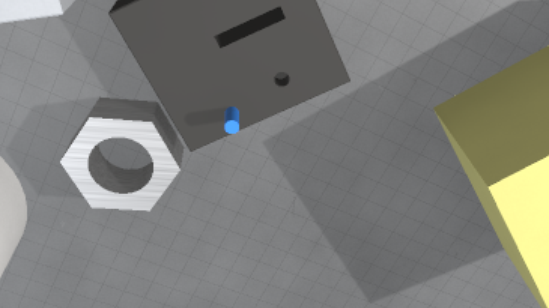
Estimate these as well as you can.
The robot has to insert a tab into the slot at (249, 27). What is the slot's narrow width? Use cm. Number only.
0.5
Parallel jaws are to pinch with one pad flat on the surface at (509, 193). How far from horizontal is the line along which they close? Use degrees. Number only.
90
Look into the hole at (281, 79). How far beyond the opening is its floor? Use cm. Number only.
0.8
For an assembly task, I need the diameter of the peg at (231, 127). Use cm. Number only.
0.5
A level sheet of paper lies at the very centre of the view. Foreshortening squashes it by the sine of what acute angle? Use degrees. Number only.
64
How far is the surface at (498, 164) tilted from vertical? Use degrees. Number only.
0
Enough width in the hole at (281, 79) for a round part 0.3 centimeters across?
yes
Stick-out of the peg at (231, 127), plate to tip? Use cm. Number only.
1.3
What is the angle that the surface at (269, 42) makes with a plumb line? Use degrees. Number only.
90
